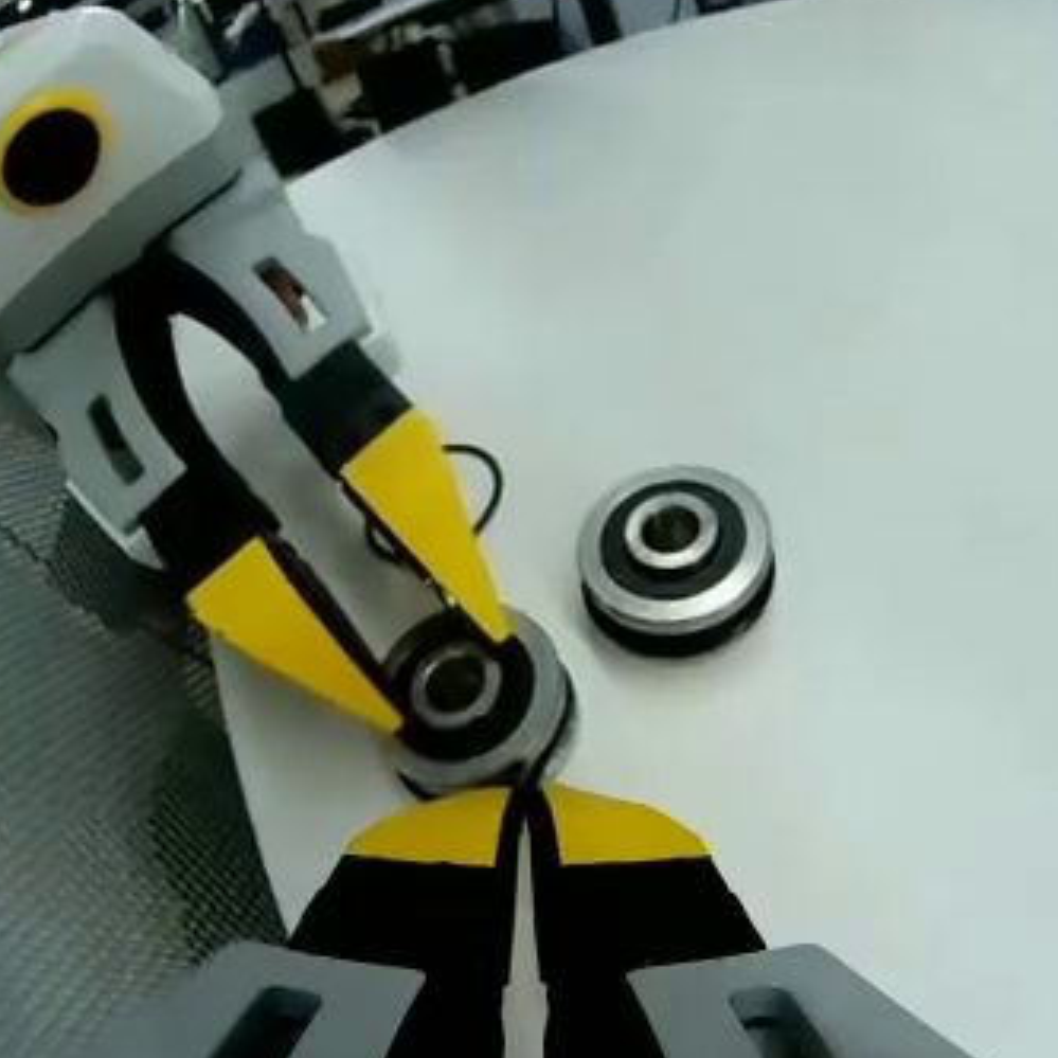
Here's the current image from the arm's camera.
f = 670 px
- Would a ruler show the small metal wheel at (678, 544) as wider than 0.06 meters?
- no
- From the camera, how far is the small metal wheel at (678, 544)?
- 0.140 meters
